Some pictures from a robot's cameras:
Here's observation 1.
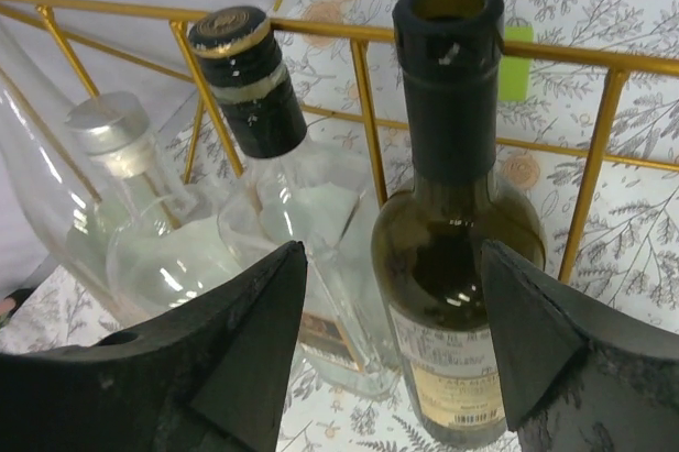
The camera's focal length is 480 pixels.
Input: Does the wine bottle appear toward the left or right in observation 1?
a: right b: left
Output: a
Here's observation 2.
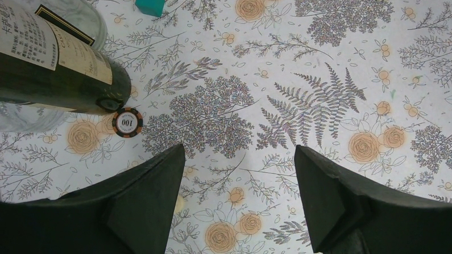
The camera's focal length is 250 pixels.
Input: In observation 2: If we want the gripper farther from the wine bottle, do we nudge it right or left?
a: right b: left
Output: a
